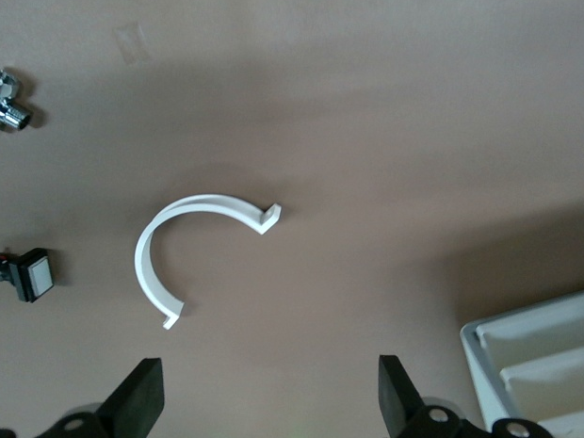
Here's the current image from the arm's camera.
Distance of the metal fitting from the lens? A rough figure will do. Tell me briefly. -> About 32 centimetres from the camera.
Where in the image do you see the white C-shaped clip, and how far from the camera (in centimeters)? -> 145,258, 39 centimetres
